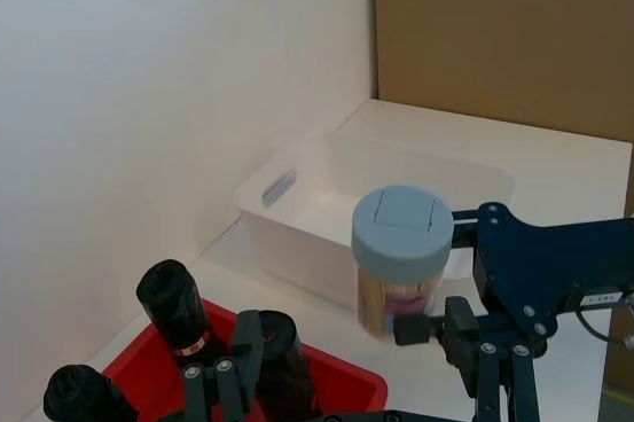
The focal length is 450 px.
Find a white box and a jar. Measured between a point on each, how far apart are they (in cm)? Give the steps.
White box: pixel (298, 204), depth ~ 66.2 cm
Jar: pixel (402, 223), depth ~ 23.1 cm
Gap across the image ~ 9.1 cm
Depth gap = 66.2 - 23.1 = 43.1 cm
Total distance = sqrt(gap across the image**2 + depth gap**2) = sqrt(9.1**2 + 43.1**2) = 44.1 cm
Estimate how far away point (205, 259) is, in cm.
62.6
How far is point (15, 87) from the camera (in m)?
0.382
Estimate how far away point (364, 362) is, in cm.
47.5
